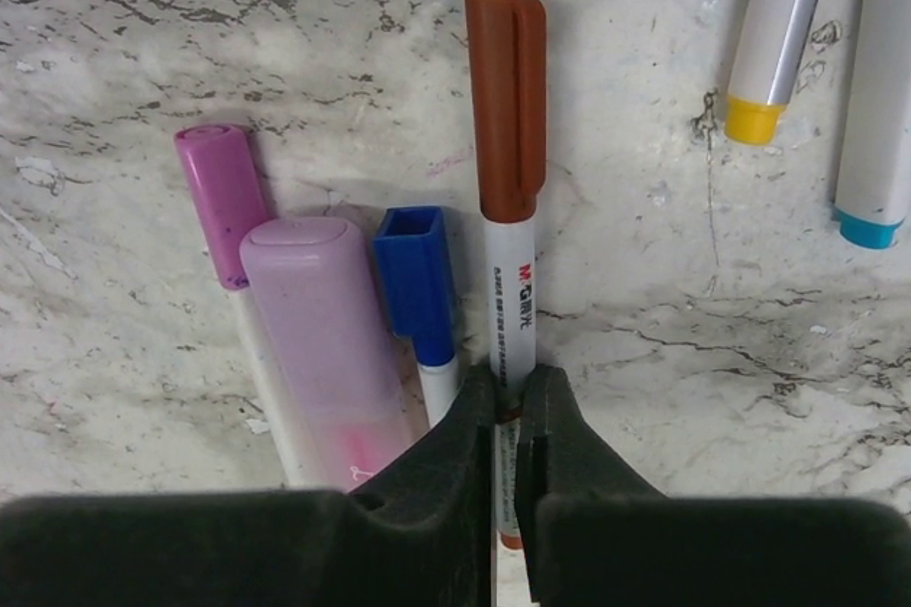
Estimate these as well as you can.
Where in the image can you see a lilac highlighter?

x=323, y=326

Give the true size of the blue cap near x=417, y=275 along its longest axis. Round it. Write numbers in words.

three centimetres

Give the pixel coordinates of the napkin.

not in this picture

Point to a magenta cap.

x=219, y=196

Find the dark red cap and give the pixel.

x=504, y=93

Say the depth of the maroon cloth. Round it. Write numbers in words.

no maroon cloth in this image

